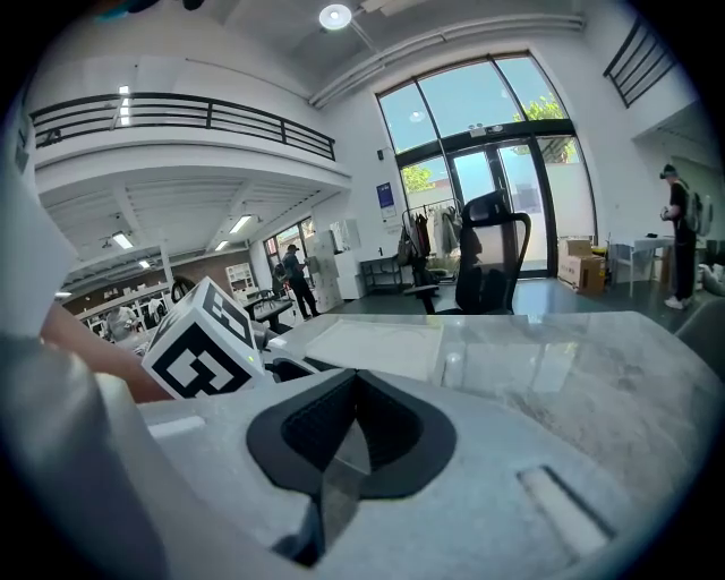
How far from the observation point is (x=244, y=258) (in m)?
4.929

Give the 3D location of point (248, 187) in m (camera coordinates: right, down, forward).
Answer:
(-1.789, -1.598, 2.252)

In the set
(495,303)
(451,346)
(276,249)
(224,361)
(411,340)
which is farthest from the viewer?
(276,249)

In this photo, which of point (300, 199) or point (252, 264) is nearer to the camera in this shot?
point (300, 199)

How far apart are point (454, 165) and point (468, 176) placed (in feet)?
1.003

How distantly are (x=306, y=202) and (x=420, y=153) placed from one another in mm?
2896

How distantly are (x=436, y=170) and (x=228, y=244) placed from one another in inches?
235.21

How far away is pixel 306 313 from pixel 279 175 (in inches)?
107.59

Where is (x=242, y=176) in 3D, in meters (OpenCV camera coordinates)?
(-1.595, -1.511, 1.834)

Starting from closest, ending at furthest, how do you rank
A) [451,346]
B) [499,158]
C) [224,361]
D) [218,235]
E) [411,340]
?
[224,361]
[411,340]
[451,346]
[499,158]
[218,235]

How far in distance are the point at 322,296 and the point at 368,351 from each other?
3.787 m

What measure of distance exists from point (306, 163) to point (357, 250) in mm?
1921

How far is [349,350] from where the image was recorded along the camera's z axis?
0.982ft

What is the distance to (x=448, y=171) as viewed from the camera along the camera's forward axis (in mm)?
2547

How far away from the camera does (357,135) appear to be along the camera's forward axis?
293.2cm

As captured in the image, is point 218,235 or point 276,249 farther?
point 276,249

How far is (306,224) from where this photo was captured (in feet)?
14.563

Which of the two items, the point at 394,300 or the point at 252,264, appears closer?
the point at 394,300

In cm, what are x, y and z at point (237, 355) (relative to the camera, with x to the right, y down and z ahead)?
(-7.8, 4.4, 9.2)

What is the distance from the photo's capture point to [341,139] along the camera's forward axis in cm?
312.3

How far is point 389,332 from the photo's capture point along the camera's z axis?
0.335 m

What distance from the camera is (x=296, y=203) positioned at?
4105mm

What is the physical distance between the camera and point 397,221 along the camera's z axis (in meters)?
3.099
